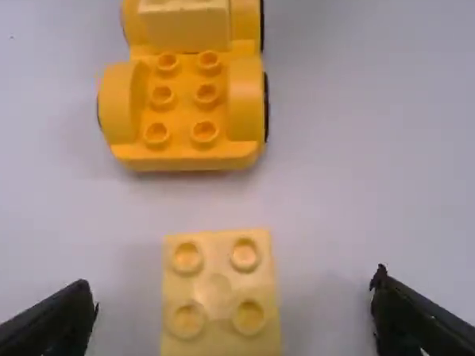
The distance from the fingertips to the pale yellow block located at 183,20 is 9.5 cm.
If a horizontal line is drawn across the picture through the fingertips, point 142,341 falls below it.
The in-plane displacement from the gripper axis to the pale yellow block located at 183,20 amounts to 1.8 cm to the left and 7.6 cm up.
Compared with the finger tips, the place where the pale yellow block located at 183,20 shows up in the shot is higher.
